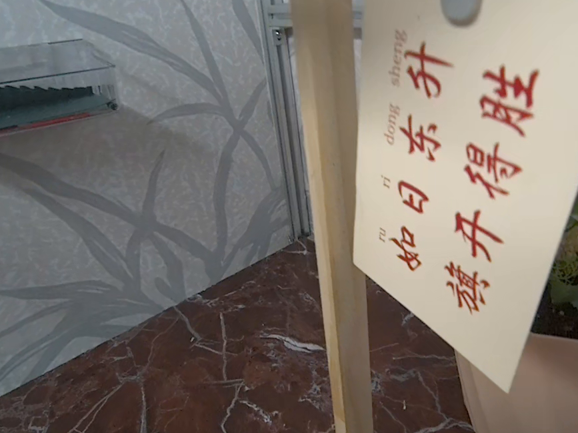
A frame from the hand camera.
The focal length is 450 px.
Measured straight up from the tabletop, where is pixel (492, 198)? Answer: 36.2 cm.
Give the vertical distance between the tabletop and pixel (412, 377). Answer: 0.0 cm.
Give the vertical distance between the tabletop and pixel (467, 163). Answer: 37.1 cm.
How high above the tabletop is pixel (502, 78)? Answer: 40.1 cm.
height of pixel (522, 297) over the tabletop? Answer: 32.9 cm.
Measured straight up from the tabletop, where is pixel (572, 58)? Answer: 40.8 cm.
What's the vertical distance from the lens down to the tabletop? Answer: 43.6 cm.
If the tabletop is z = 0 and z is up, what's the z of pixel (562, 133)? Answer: 38.8 cm.
